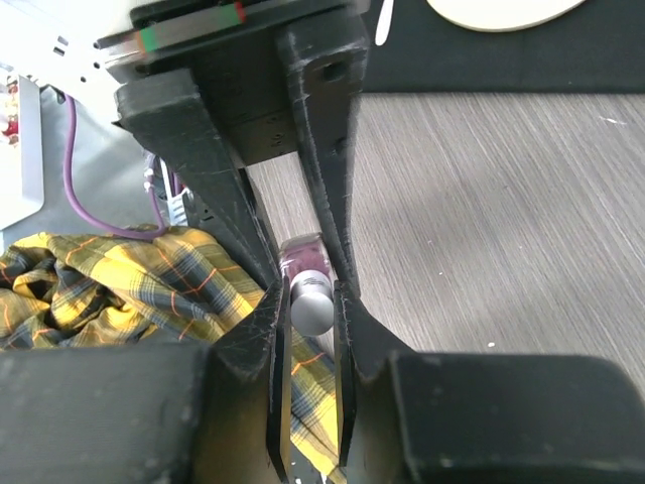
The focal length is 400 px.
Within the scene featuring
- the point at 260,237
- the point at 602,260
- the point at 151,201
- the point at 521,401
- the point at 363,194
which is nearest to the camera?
the point at 521,401

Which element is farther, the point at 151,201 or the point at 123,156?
the point at 123,156

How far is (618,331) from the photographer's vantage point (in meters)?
0.330

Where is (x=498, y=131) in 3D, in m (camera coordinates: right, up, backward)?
(0.178, 0.112, -0.401)

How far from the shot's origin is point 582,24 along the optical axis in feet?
1.267

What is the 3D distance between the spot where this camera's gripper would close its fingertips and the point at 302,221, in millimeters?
315

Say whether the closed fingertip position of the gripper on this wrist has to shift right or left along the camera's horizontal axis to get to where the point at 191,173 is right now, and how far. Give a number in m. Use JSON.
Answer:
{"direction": "left", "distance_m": 0.040}

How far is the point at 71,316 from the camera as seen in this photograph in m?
0.434

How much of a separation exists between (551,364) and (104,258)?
1.514ft

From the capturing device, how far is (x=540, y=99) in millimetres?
392

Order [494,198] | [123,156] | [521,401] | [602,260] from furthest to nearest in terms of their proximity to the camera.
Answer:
1. [123,156]
2. [494,198]
3. [602,260]
4. [521,401]

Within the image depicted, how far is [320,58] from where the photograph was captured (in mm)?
105

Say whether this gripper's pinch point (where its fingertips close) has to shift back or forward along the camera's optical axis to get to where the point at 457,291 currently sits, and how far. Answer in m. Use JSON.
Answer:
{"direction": "forward", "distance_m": 0.233}

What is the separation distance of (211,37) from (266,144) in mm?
73

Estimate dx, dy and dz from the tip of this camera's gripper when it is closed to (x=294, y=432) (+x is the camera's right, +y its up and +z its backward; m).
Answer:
(-0.024, -0.157, -0.211)

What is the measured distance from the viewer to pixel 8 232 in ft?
2.143

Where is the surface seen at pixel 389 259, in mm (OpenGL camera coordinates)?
(68, -19, -414)

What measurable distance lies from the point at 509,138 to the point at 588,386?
416 millimetres

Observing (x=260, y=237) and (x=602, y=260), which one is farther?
(x=602, y=260)

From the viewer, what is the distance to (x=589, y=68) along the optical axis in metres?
0.374

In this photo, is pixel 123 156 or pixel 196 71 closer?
pixel 196 71

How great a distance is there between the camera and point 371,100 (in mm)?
461

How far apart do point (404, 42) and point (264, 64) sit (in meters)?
0.392

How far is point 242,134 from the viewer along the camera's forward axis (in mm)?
159

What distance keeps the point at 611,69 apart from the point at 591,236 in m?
0.161

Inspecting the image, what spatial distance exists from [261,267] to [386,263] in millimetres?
267

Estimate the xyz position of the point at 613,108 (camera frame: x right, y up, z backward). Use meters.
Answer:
(0.272, 0.125, -0.367)
